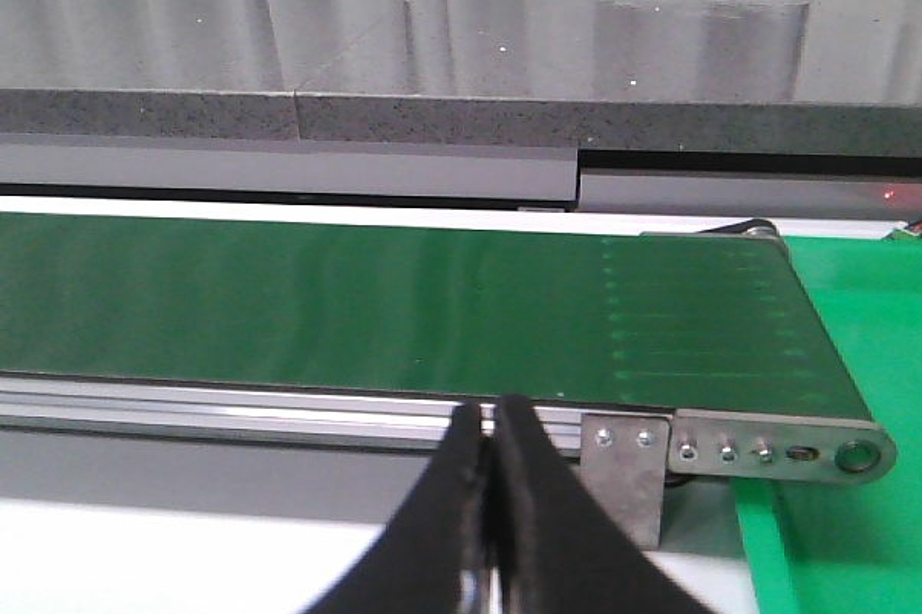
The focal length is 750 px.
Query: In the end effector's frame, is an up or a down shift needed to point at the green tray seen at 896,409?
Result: down
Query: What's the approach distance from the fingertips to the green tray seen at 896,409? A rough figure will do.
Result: 23 cm
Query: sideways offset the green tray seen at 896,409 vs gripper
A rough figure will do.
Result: right by 21 cm
